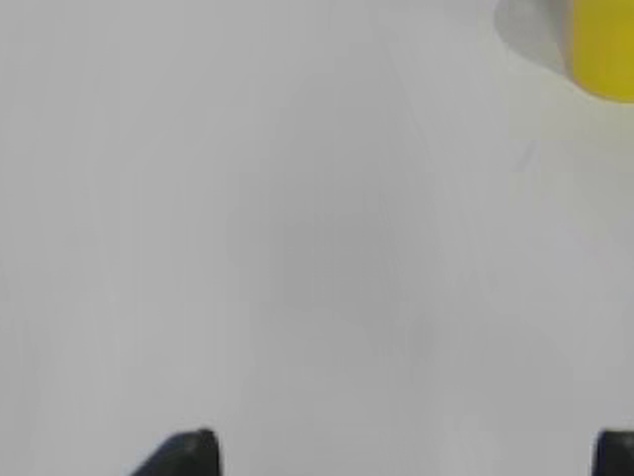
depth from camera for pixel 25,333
~0.369 meters
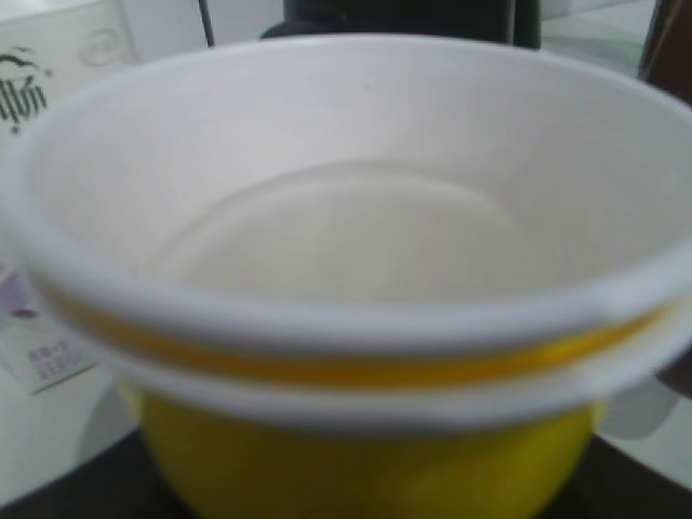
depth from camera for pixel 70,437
~0.134 meters
